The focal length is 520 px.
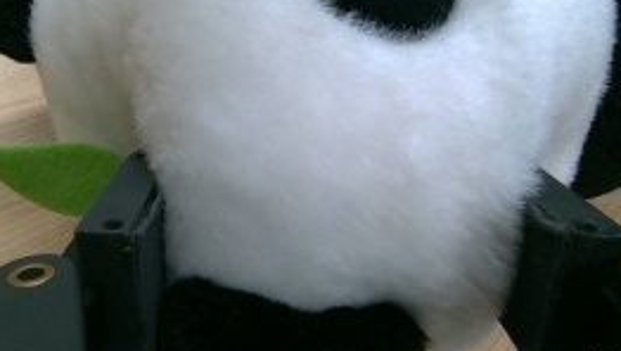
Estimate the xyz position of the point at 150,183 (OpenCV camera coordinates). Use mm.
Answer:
(-26, 1, 83)

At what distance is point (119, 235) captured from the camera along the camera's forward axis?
2.69 inches

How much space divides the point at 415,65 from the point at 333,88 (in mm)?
15

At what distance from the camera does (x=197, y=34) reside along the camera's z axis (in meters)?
0.087

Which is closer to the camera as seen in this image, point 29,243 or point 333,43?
point 333,43

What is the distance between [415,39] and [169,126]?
0.150ft

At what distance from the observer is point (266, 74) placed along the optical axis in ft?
0.279

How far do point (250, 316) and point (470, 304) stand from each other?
3.8 centimetres

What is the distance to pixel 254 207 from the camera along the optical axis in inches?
3.47

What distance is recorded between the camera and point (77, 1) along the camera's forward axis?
4.10 inches

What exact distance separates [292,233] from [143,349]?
0.099ft

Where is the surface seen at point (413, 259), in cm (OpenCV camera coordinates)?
(1.8, 1.5, 9.2)

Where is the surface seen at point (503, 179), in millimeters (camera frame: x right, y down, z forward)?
(32, 1, 88)

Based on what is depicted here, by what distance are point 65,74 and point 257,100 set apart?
5.6 cm

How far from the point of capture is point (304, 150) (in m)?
0.085

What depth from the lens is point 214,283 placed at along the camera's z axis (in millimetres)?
92

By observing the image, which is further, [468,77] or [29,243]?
[29,243]

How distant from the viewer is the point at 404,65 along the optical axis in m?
0.088

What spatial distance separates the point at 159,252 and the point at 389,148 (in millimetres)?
41

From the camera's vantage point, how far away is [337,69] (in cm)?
8.6
